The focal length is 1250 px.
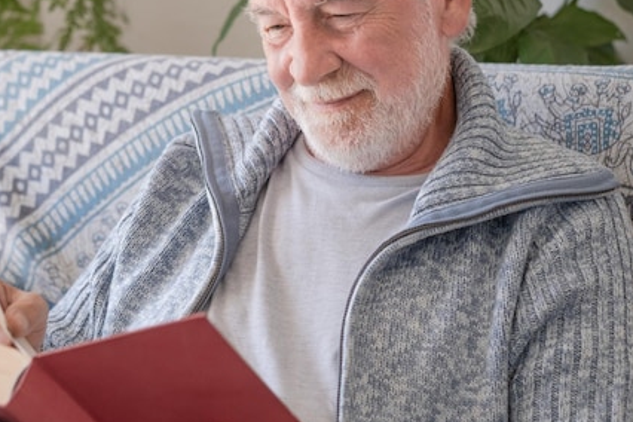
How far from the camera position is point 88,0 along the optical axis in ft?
9.47

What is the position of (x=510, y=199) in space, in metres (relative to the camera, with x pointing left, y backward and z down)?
(-0.20, -1.28, -0.01)

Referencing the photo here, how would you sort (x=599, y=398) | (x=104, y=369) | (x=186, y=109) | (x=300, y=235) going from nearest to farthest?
1. (x=104, y=369)
2. (x=599, y=398)
3. (x=300, y=235)
4. (x=186, y=109)

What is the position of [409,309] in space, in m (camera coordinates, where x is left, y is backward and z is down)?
(-0.10, -1.29, 0.10)

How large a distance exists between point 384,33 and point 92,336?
51 centimetres

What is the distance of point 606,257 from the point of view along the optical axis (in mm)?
1250

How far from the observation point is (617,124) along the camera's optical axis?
1463mm

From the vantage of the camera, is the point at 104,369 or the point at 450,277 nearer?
the point at 104,369

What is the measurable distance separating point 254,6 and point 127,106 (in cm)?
44

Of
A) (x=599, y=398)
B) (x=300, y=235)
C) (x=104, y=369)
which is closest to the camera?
(x=104, y=369)

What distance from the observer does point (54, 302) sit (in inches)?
68.1

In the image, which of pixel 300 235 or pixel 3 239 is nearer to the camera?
pixel 300 235

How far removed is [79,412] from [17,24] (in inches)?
69.6

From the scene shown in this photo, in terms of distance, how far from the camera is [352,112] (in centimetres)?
136

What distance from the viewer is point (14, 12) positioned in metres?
2.73

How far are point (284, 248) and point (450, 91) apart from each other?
281mm

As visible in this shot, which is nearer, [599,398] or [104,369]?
[104,369]

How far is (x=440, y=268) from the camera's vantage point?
1306 mm

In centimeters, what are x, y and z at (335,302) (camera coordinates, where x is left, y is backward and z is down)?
(-2, -134, 10)

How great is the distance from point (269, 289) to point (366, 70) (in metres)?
0.26

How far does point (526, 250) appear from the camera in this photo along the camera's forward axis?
50.3 inches

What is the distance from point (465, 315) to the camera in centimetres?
128

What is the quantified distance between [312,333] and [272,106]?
31cm
